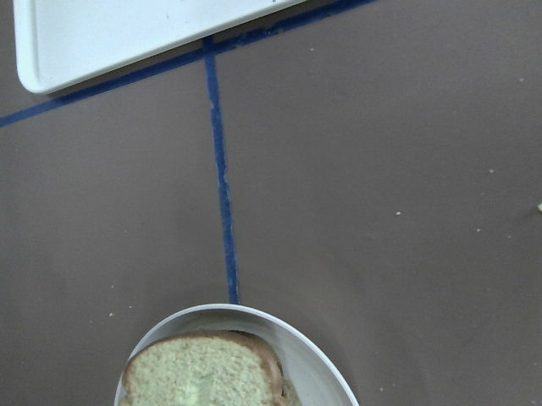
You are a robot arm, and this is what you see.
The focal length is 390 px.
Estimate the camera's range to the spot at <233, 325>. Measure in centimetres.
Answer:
28.8 centimeters
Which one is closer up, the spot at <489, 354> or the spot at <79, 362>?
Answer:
The spot at <489, 354>
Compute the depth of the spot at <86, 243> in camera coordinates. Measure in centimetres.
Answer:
36.2 centimeters
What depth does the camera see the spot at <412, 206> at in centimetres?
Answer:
26.1 centimeters
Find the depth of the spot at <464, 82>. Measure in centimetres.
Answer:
25.3 centimeters
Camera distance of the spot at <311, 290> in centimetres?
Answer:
28.4 centimeters
